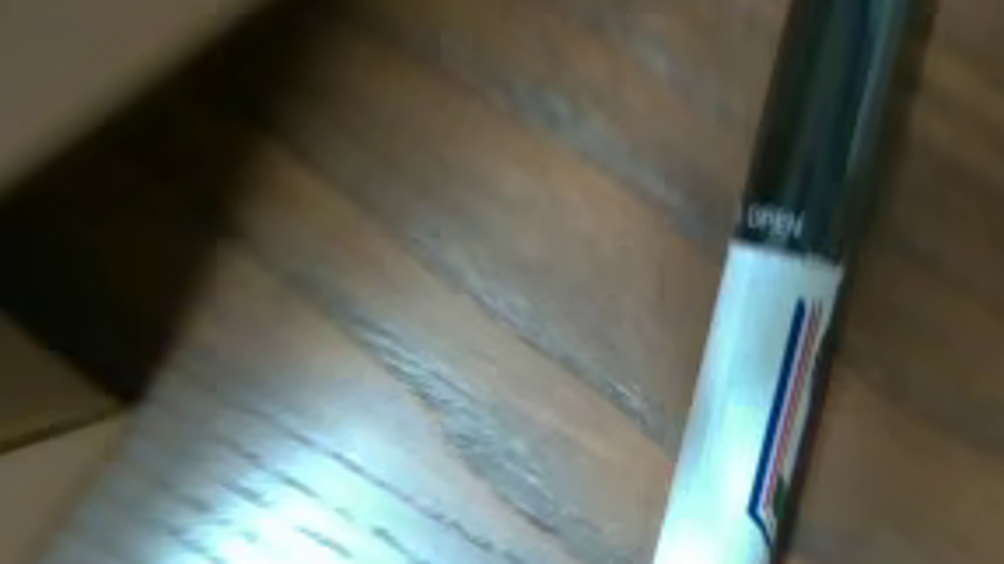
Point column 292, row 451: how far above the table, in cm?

0.0 centimetres

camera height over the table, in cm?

15.6 centimetres

